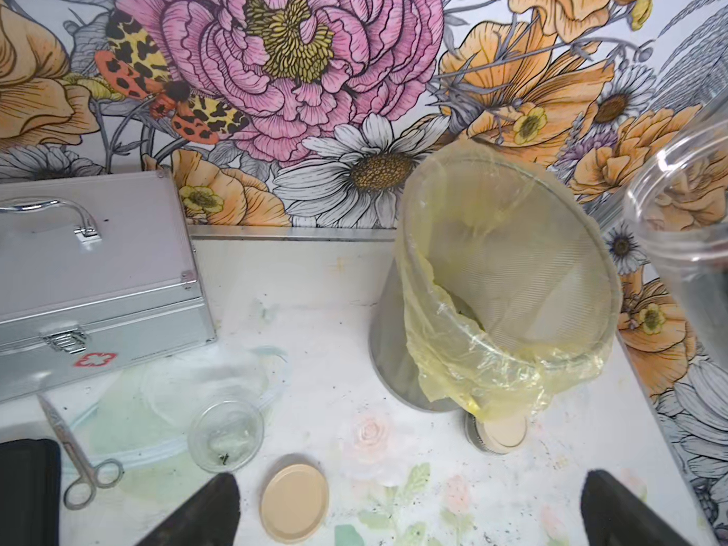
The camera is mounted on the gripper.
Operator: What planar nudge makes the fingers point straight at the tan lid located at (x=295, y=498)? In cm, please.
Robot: 14.8 centimeters left and 31.7 centimeters down
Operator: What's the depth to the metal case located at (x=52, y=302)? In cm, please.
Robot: roughly 33.2 centimeters
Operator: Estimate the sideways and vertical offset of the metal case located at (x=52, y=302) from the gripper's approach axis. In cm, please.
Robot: 34.1 centimeters left and 6.9 centimeters down
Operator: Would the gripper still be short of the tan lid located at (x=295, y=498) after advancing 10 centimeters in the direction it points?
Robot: yes
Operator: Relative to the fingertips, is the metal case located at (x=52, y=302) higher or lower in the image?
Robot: higher
